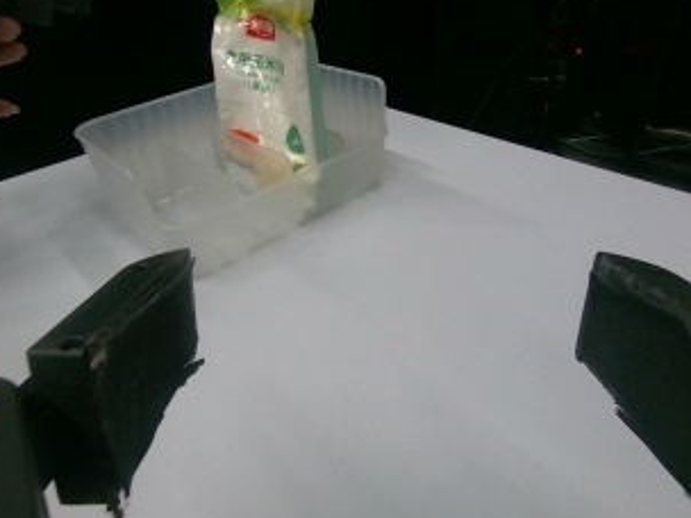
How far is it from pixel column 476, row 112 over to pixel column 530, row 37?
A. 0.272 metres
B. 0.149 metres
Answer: A. 0.272 metres
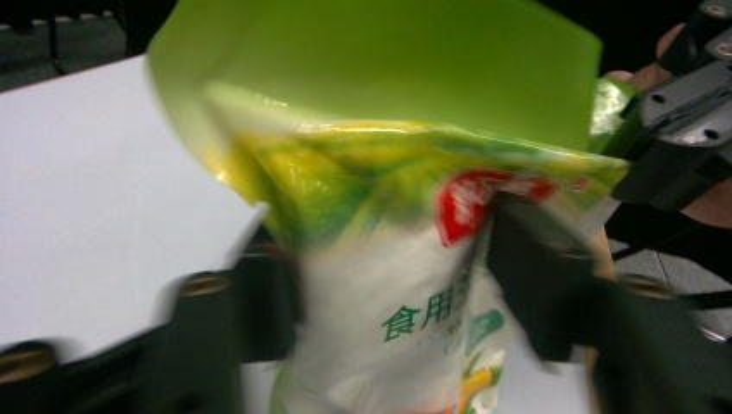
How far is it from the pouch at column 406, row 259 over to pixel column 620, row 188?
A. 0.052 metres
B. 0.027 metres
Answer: A. 0.052 metres
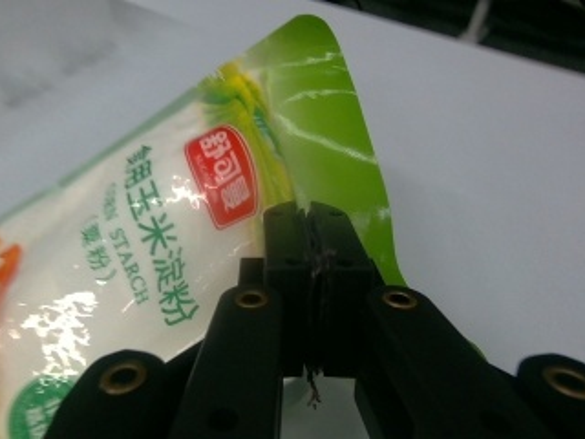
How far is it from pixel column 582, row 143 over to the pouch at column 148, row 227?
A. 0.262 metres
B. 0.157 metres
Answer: A. 0.262 metres
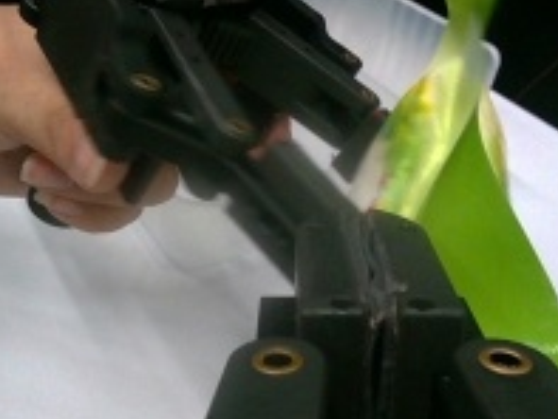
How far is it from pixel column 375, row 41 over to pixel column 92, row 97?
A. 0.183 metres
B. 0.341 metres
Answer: B. 0.341 metres
